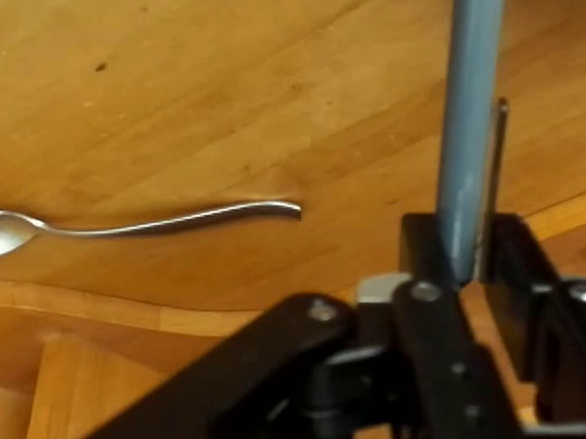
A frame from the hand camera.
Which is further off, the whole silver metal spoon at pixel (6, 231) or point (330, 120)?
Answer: The whole silver metal spoon at pixel (6, 231)
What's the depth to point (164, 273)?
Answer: 18.5 inches
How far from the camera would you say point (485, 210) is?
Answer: 6.6 inches
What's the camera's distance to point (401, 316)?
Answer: 4.8 inches
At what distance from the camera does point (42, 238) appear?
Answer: 16.9 inches
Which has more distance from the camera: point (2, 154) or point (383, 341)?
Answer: Point (2, 154)
